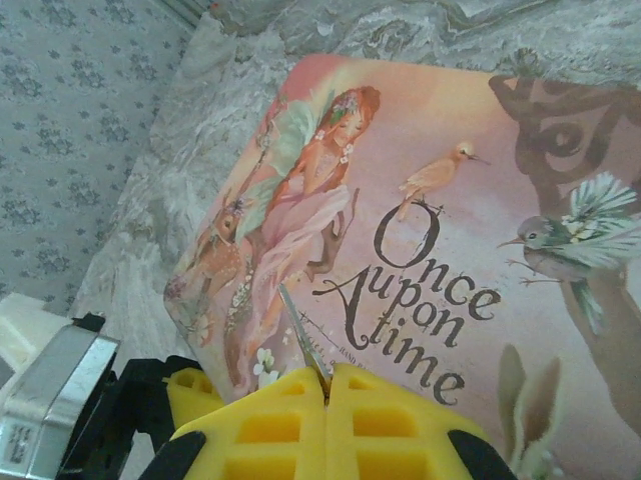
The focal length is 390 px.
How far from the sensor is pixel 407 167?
0.517 feet

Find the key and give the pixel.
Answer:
(307, 344)

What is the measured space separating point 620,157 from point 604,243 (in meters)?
0.026

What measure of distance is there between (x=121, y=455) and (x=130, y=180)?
0.474 metres

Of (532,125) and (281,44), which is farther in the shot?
(281,44)

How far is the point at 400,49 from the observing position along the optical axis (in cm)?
30.8

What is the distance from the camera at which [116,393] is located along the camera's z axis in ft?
0.660

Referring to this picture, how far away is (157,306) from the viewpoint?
41.9 cm

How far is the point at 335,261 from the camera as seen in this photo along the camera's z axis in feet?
0.544

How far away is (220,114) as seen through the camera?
18.56 inches

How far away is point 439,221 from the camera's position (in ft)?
0.461

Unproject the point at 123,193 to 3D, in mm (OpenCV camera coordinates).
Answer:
(-302, -72, 592)

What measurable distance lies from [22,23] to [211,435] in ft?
2.296

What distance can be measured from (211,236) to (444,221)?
0.472ft

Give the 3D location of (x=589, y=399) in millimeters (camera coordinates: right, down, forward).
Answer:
(67, 40, 98)

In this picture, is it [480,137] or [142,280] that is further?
[142,280]

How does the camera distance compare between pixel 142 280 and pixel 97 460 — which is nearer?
pixel 97 460

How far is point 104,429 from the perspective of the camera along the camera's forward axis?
185mm
